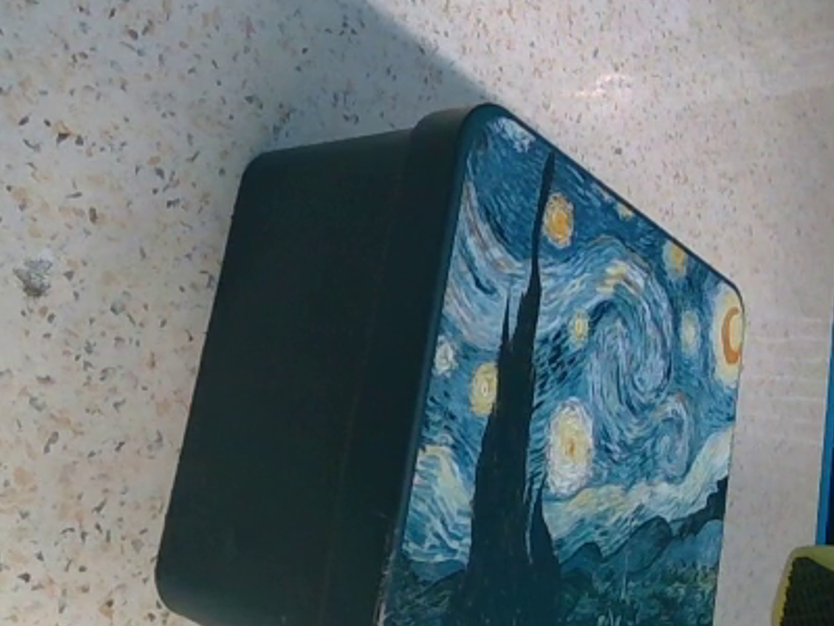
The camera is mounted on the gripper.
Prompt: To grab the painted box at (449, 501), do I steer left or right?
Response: Right

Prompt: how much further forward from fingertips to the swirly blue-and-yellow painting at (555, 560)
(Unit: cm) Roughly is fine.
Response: Roughly 8 cm

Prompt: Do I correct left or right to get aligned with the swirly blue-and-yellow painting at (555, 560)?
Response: Right

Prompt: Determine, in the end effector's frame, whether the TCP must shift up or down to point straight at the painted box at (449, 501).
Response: Down

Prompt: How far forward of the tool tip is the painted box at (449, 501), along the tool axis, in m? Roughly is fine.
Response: Roughly 0.06 m

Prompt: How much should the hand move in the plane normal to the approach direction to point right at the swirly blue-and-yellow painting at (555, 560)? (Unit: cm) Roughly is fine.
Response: 4 cm right; 7 cm down

